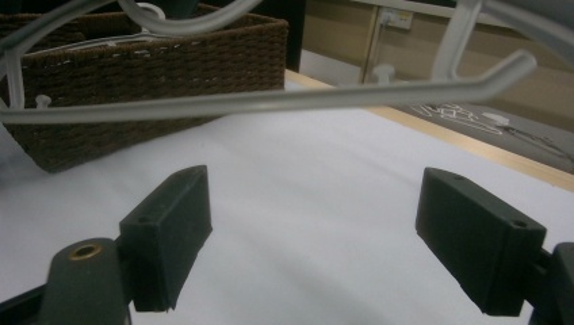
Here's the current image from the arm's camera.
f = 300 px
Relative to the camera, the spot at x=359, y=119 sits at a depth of 47.6 cm.
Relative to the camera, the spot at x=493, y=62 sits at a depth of 137.0 cm.
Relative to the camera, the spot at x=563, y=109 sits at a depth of 126.6 cm.
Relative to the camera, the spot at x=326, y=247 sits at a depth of 26.2 cm.
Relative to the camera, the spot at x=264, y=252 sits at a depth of 25.4 cm.
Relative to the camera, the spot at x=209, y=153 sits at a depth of 37.2 cm.
